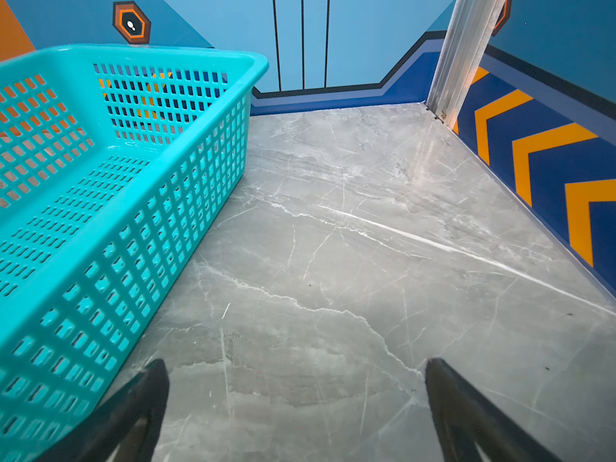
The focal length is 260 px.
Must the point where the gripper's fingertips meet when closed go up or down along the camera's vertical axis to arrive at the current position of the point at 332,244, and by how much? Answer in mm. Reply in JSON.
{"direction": "up", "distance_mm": 37}

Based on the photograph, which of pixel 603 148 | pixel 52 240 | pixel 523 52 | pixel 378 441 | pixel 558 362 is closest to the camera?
pixel 378 441

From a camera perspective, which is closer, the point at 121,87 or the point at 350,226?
the point at 350,226

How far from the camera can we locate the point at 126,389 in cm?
7.6

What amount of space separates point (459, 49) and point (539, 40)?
0.344ft

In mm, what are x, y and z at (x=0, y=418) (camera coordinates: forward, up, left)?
(95, -66, 117)

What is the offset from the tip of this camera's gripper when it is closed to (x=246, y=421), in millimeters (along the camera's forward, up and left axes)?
(53, -54, 30)

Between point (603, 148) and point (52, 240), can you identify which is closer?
point (52, 240)

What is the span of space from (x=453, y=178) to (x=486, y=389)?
0.642ft

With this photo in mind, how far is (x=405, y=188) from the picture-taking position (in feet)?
0.906

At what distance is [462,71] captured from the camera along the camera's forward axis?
0.389 metres

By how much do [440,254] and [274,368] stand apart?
6.17 inches

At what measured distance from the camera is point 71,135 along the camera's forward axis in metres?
0.279

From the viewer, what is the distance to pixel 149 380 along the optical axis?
3.26 inches

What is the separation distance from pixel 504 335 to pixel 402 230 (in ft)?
0.326

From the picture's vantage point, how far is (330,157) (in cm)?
31.1

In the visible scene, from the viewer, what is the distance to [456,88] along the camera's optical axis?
0.406m

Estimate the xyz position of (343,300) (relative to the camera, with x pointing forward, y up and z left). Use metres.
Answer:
(0.195, -0.048, -0.025)

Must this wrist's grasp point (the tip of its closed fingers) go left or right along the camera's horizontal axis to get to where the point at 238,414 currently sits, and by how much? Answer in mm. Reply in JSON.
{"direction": "left", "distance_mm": 35}

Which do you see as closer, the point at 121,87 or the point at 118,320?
the point at 118,320

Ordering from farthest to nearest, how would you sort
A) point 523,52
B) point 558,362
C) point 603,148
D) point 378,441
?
point 523,52, point 603,148, point 558,362, point 378,441

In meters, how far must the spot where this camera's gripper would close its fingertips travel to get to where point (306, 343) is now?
0.083

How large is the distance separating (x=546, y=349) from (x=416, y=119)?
0.956ft

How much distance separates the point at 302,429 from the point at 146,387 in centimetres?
10.0

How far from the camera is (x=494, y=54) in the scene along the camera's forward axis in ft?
1.144

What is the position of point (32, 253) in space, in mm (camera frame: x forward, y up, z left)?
(221, -19, 246)

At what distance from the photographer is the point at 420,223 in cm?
24.5
